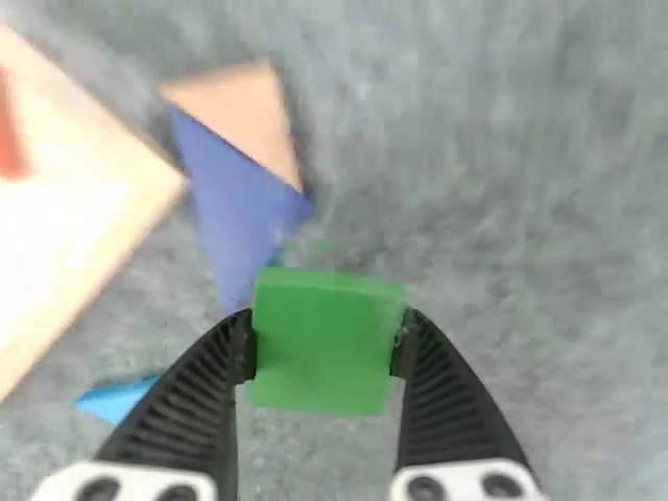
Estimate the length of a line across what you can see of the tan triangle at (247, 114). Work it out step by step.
True span ≈ 2.6 cm
Opposite edges: (228, 142), (277, 74)
Span in pixels = sqrt((277 - 228)^2 + (142 - 74)^2) = 84 px
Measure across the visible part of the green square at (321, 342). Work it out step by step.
True span ≈ 3.6 cm
Opposite edges: (256, 335), (392, 350)
Span in pixels = sqrt((392 - 256)^2 + (350 - 335)^2) = 137 px
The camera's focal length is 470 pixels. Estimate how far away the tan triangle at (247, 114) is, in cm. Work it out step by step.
Depth = focal length * true span / span in pixels = 470 * 2.6 / 84 = 14.5 cm
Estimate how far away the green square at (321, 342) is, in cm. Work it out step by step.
Depth = focal length * true span / span in pixels = 470 * 3.6 / 137 = 12.4 cm
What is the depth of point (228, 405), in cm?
9.4
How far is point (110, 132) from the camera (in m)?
0.150
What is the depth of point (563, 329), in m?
0.172
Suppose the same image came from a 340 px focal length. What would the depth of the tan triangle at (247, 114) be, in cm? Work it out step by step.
Depth = focal length * true span / span in pixels = 340 * 2.6 / 84 = 10.5 cm
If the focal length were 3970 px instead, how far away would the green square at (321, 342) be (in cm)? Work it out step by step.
Depth = focal length * true span / span in pixels = 3970 * 3.6 / 137 = 104.3 cm
